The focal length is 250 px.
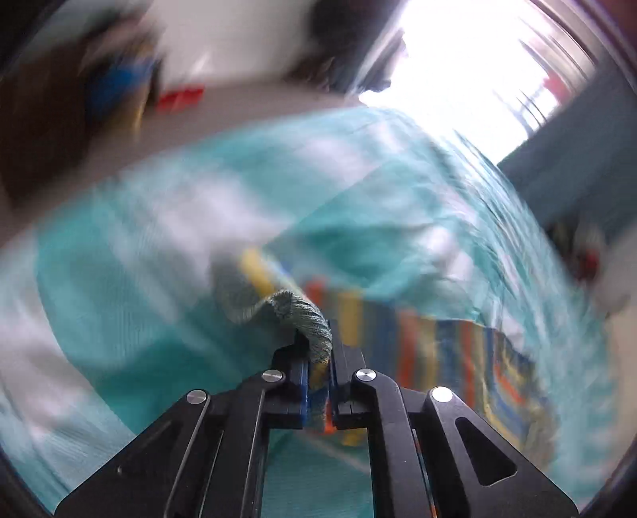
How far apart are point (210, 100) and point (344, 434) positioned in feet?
5.282

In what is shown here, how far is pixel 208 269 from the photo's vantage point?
14.4 centimetres

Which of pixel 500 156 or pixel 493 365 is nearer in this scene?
pixel 493 365

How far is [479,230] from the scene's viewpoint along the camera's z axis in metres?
0.349

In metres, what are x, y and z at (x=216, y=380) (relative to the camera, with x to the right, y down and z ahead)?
(-0.053, 0.062, 0.113)

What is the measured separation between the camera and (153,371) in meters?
0.101

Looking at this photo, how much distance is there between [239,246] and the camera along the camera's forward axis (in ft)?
0.528

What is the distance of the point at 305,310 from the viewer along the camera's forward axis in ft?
0.333

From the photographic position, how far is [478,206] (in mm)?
422

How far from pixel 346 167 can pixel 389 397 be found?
0.253 meters

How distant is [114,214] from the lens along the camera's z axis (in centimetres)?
13.6

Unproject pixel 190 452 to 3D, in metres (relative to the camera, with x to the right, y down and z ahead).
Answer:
(-0.032, 0.048, 0.042)

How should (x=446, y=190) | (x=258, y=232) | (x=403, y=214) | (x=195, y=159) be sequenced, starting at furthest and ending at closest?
1. (x=446, y=190)
2. (x=403, y=214)
3. (x=195, y=159)
4. (x=258, y=232)

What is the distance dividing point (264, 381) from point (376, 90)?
2868 mm

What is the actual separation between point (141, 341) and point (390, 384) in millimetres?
125

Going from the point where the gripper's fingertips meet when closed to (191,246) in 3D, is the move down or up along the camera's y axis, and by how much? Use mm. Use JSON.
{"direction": "up", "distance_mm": 46}

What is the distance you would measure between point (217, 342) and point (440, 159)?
1.781 feet

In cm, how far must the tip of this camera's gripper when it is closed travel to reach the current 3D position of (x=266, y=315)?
2.8

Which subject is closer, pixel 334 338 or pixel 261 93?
pixel 334 338

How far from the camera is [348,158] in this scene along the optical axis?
0.282 metres

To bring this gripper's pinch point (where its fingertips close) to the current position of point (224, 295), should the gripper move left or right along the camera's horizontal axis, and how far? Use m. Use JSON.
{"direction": "left", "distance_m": 0.053}

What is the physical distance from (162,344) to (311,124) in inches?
12.82

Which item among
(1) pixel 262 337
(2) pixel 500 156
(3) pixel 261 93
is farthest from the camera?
(2) pixel 500 156

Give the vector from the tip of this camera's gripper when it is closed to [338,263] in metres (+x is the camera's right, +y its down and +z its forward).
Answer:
(0.018, -0.035, 0.054)

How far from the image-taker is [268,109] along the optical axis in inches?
50.31

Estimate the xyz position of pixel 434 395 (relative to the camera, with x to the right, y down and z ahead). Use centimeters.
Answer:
(3.7, 4.1, 6.2)

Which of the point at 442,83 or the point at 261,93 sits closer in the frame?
the point at 261,93
